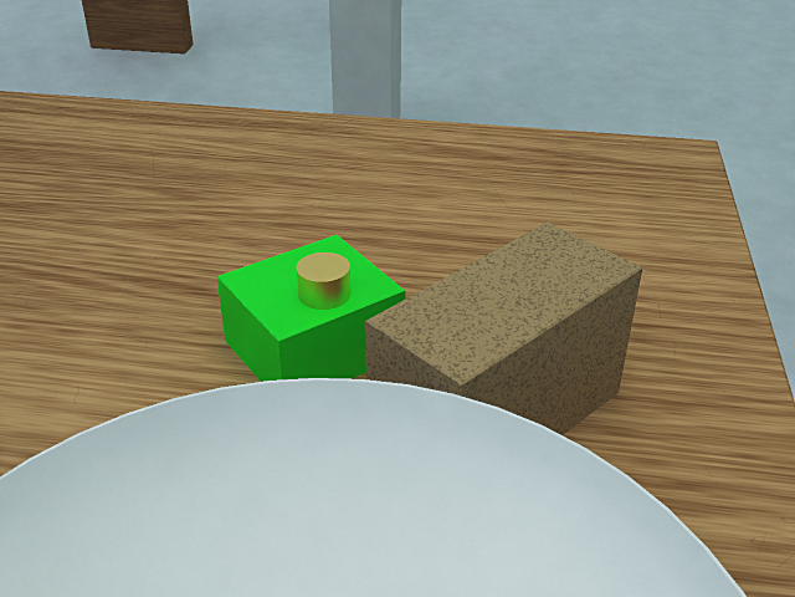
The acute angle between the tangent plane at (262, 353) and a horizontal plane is 90 degrees.
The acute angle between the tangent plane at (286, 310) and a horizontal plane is 0 degrees.
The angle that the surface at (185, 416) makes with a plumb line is 8 degrees.
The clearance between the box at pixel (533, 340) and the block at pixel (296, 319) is 3.7cm.
